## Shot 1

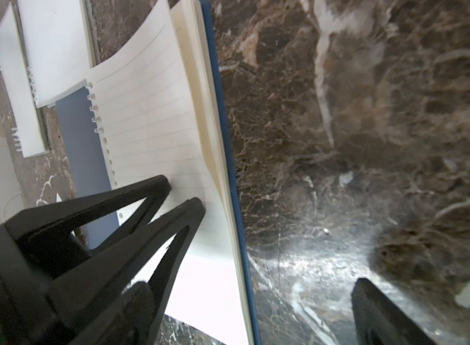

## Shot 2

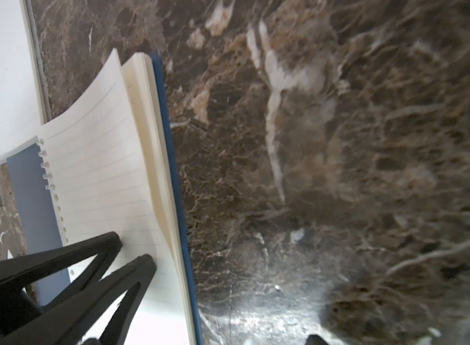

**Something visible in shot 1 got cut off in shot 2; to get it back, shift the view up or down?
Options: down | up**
down

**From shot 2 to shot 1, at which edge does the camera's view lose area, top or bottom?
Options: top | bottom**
top

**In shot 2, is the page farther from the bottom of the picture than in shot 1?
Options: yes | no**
no

